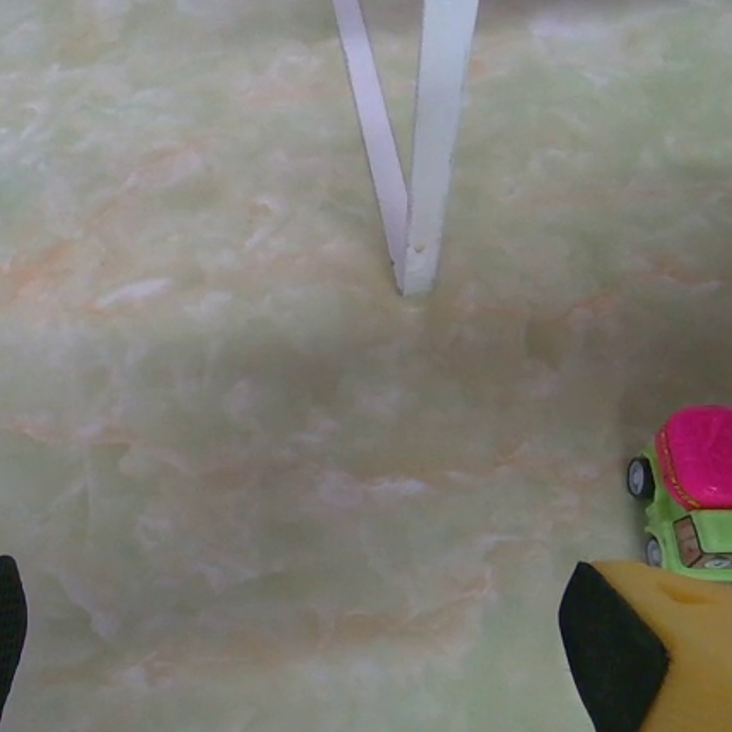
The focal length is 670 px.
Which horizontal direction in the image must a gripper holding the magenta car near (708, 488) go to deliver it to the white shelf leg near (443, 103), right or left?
left
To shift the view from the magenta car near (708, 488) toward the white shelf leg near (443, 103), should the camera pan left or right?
left
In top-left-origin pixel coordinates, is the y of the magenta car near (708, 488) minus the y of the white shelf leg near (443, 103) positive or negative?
positive
